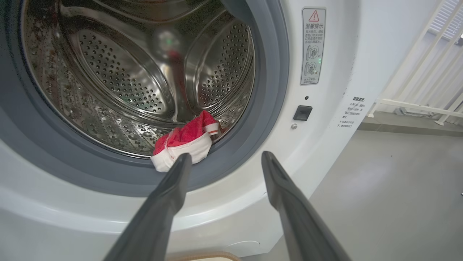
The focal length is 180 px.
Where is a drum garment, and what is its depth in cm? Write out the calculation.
Position in the image: (185, 140)
Edge pixels: (154, 165), (220, 124)
Size in pixels = sqrt((220 - 154)^2 + (165 - 124)^2) = 78 px
Actual size ≈ 13.4 cm
Depth = focal length * actual size / size in pixels = 180 * 13.4 / 78 = 30.9 cm
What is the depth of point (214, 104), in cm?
57.7
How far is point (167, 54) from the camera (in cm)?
49.3
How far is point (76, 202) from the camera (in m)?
0.257
